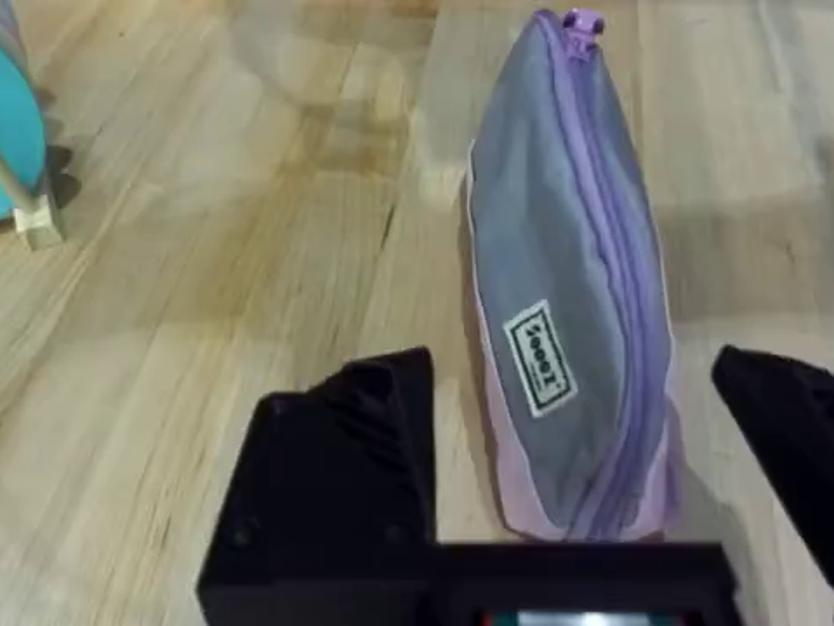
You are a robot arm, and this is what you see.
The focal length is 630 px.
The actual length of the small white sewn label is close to 38 mm.
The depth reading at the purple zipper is 207 mm.
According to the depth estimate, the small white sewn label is 228 mm from the camera.
